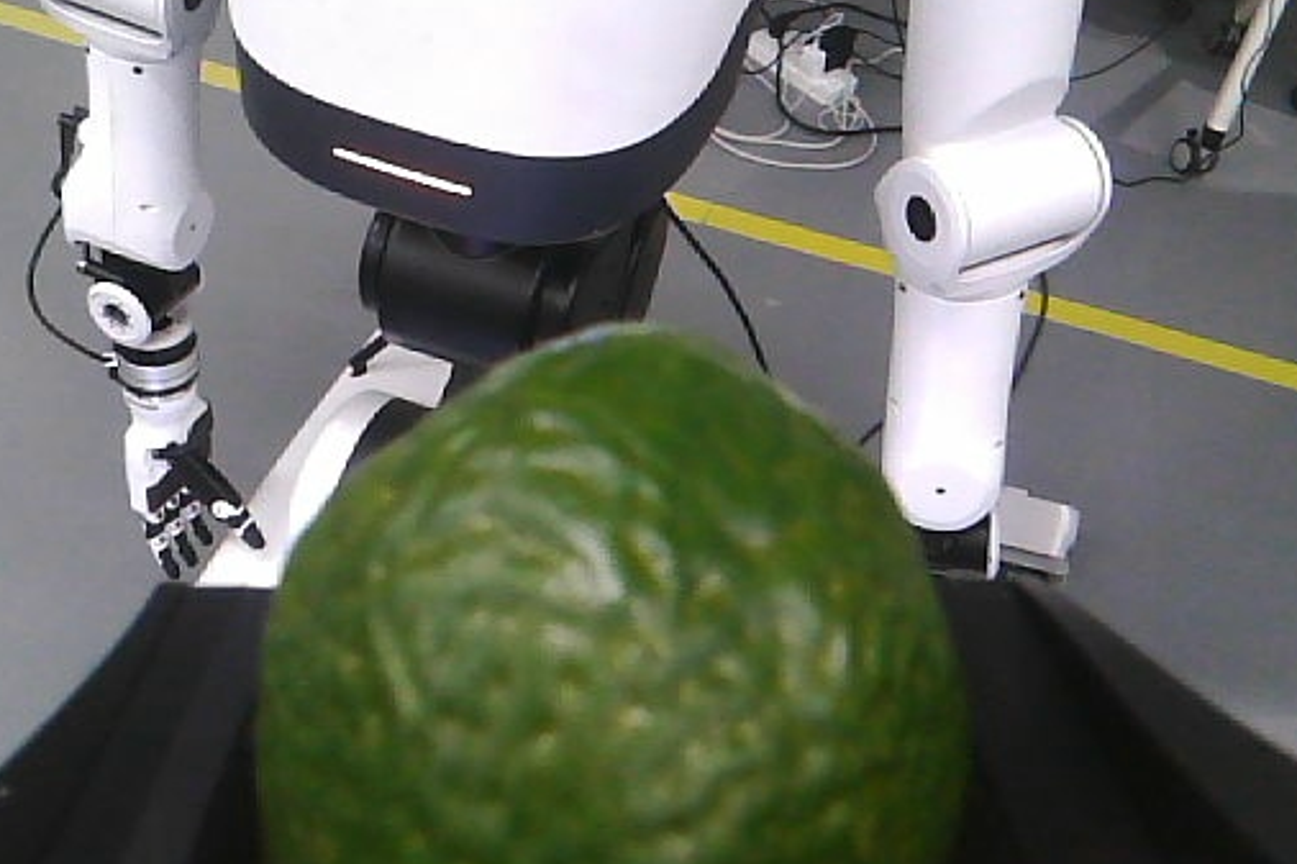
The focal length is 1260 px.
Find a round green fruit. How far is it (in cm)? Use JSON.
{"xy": [611, 724], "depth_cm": 7.8}
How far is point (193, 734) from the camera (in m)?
0.092
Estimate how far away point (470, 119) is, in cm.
62.8
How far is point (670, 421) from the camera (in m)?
0.089
